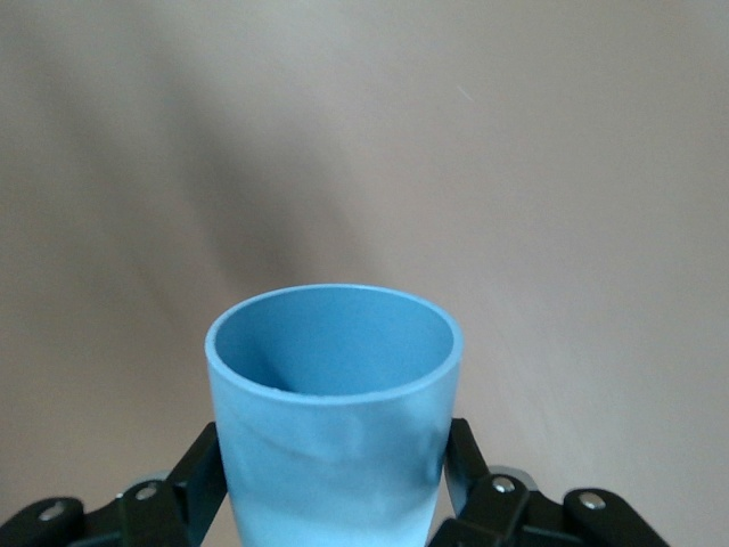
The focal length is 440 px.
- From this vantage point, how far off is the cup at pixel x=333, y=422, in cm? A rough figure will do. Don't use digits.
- Eleven centimetres
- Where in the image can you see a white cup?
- Not found
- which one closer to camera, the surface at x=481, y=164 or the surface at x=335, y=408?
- The surface at x=335, y=408
